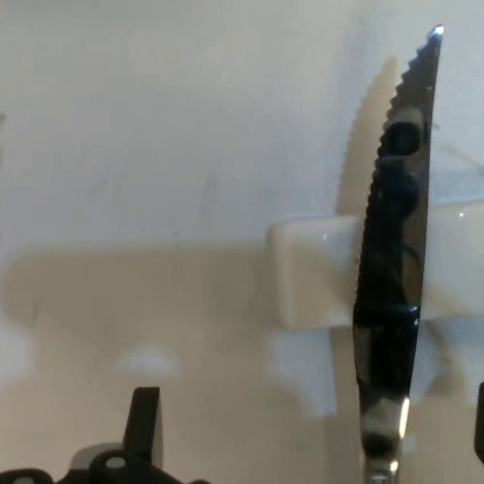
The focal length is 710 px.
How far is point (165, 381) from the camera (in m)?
0.227
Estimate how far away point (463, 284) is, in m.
0.197
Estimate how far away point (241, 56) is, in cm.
21.6
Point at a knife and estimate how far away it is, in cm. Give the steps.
Pixel: (388, 304)
Edge pixels: (359, 267), (423, 274)
Size in the image = sqrt((423 - 359)^2 + (274 - 267)^2) = 64 px
Real size: about 1.7 cm
Depth = focal length * real size / size in the image = 710 * 1.7 / 64 = 18.9 cm
